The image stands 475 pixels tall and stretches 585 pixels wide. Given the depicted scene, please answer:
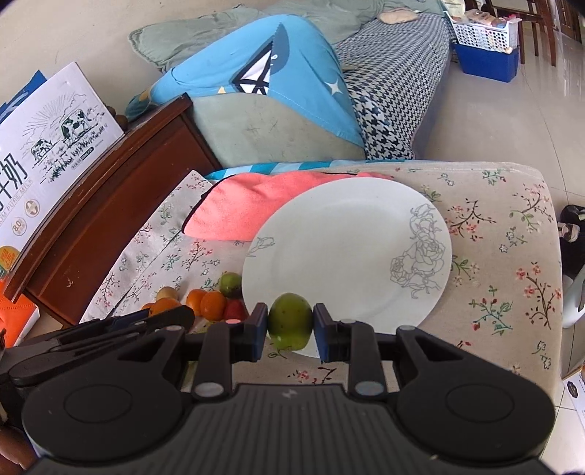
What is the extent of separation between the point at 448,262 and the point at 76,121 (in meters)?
0.590

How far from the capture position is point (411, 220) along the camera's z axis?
0.248 meters

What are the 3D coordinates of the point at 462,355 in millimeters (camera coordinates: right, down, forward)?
(51, 32, 63)

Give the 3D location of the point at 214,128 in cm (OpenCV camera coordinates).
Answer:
(-14.8, -23.3, 49.3)

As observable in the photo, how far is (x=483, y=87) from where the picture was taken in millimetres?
984

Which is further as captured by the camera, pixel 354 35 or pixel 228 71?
pixel 354 35

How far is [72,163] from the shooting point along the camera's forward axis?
0.358 m

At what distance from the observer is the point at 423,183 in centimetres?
29.1

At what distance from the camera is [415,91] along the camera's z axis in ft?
1.994

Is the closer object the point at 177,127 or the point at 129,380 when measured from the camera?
the point at 129,380

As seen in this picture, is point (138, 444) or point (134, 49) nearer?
point (138, 444)

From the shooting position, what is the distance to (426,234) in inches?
8.98

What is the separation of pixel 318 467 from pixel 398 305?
187 mm

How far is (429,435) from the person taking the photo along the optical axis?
3.8 cm

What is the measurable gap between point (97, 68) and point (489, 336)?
102.8cm

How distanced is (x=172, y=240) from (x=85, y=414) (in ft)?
1.431

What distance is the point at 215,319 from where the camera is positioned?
260 millimetres

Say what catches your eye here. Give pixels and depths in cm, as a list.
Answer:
- green fruit (291, 322): 13.7 cm
